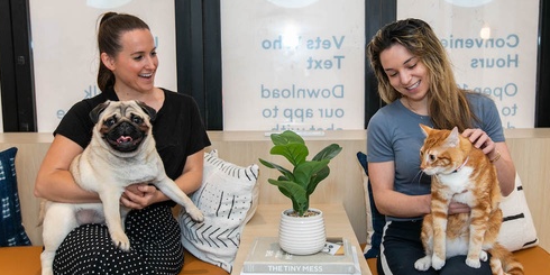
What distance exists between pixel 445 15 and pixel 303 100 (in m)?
1.04

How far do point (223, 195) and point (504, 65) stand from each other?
6.78 ft

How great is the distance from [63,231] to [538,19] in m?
2.98

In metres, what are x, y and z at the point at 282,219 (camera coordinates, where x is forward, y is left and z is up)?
(1.88, -0.03, -0.29)

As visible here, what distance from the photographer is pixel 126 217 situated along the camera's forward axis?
2265mm

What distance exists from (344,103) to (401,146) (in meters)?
1.27

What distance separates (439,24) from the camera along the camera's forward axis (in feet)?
11.1

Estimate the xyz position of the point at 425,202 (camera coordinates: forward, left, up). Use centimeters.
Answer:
(204, -58, -25)

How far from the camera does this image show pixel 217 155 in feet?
9.02

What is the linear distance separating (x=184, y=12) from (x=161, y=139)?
3.96 ft

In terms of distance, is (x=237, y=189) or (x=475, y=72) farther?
(x=475, y=72)

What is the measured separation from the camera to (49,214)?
215cm

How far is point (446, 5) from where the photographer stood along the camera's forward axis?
3365 millimetres

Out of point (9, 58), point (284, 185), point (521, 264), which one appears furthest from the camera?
point (9, 58)

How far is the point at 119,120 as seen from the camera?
6.65 feet

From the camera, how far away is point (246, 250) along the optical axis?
6.84 feet

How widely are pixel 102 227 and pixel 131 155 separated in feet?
1.06

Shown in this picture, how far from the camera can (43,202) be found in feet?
7.80

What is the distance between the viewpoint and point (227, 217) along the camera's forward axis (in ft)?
7.96

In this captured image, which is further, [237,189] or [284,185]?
[237,189]

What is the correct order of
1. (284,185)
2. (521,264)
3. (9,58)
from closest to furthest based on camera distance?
(284,185) → (521,264) → (9,58)

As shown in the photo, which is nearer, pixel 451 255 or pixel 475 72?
pixel 451 255

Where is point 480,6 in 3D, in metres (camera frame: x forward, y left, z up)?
(3.36, -1.30, 0.83)
